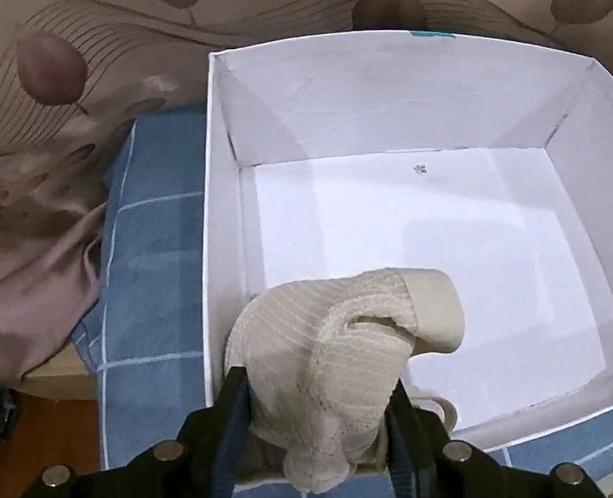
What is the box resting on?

A blue cloth with white lines

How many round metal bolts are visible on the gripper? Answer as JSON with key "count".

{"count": 4}

Estimate the camera's range to the point at (264, 128). In inches, please. Digits only.

10

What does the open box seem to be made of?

White cardboard

